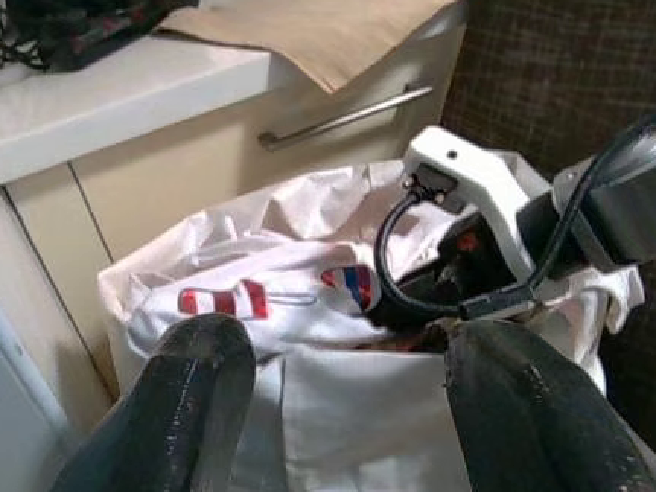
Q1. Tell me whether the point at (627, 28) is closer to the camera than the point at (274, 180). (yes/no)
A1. yes

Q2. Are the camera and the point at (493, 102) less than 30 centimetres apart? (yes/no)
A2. no

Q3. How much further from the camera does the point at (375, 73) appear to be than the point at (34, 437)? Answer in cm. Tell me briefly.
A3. Just about 33.6 centimetres.

